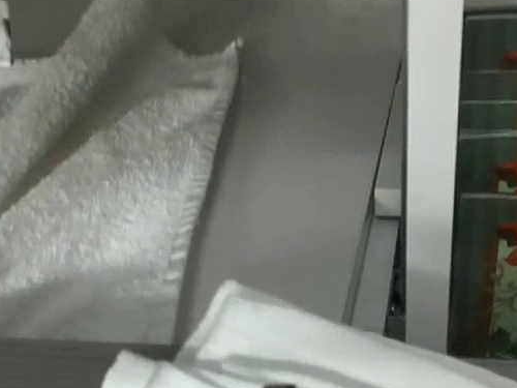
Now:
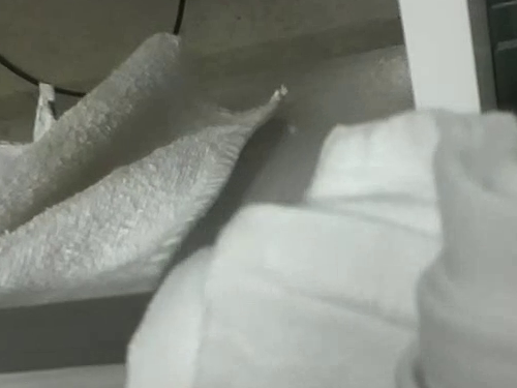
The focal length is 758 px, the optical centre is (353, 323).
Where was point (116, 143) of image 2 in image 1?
[93, 104]
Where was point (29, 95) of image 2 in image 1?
out of view
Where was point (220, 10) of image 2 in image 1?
out of view
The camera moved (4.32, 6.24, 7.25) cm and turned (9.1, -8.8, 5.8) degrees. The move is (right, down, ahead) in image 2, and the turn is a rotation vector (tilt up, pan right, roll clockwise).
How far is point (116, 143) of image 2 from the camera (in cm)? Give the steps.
Same point in image 1: (93, 104)
Lens distortion: small
With the camera's turn undone = (93, 104) rotated by (-9.1, 8.8, -5.8) degrees = (210, 255)
Parallax in y = 255 - 143 = 112 px
Pixels from centre = 255 - 323 = -68 px
Depth = (focal length × move down - pixels from centre × move ahead) / parallax = (758 × 6.24 - (-68) × 7.25) / 112 = (4729.92 - (-493)) / 112 = 5222.92 / 112 = 46.6 cm
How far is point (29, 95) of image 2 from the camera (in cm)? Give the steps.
Same point in image 1: out of view, so can't triangulate
Estimated depth ≈ 113.2 cm
